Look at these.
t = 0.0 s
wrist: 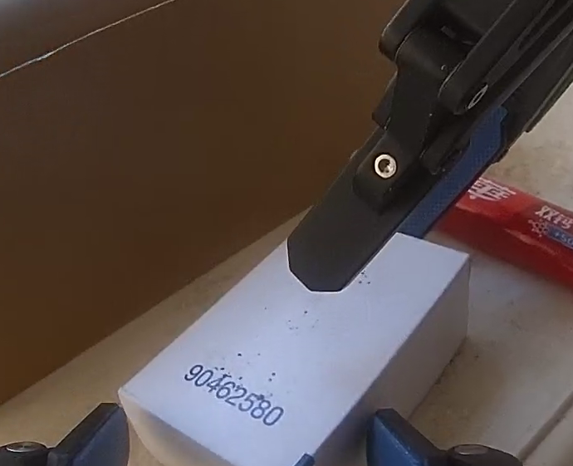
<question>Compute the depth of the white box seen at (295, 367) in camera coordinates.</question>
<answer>I'd estimate 0.142 metres.</answer>
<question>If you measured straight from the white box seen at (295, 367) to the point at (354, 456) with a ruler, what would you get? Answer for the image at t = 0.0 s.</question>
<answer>~0.026 metres</answer>
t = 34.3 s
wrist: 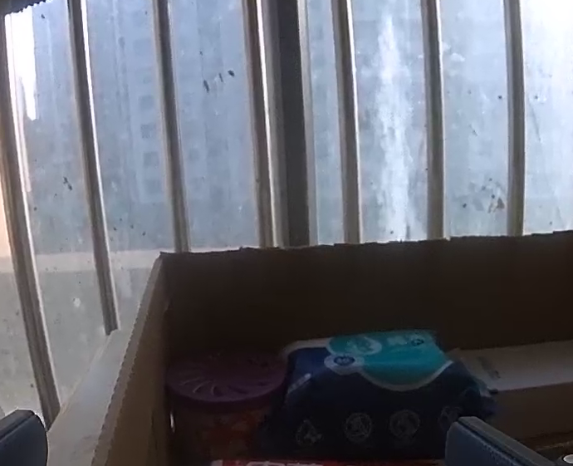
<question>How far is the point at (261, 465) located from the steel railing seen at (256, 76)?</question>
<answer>My estimate is 0.577 metres.</answer>
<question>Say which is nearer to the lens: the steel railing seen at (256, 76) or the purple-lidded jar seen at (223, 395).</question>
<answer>The purple-lidded jar is nearer.</answer>
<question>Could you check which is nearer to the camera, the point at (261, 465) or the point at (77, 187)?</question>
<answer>I'd say the point at (261, 465).</answer>
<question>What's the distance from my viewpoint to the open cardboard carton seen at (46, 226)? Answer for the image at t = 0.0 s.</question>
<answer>Maybe 0.186 metres.</answer>
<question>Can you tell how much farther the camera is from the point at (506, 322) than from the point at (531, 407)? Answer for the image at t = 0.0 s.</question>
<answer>Close to 0.030 metres.</answer>
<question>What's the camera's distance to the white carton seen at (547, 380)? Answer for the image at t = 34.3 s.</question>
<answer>Close to 0.324 metres.</answer>
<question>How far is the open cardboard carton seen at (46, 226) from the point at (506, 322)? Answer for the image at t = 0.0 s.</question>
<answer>It comes to 0.155 metres.</answer>
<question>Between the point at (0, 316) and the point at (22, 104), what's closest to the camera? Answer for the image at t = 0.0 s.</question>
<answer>The point at (22, 104) sits closer.</answer>
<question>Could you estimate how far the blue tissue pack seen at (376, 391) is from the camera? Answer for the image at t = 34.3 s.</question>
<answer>The camera is 0.299 metres from the blue tissue pack seen at (376, 391).</answer>
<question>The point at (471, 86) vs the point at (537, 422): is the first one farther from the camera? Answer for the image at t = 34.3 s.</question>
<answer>yep</answer>
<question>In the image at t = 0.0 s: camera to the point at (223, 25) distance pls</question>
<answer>About 0.196 metres from the camera.</answer>
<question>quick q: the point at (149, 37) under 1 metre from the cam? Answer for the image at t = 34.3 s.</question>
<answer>yep</answer>
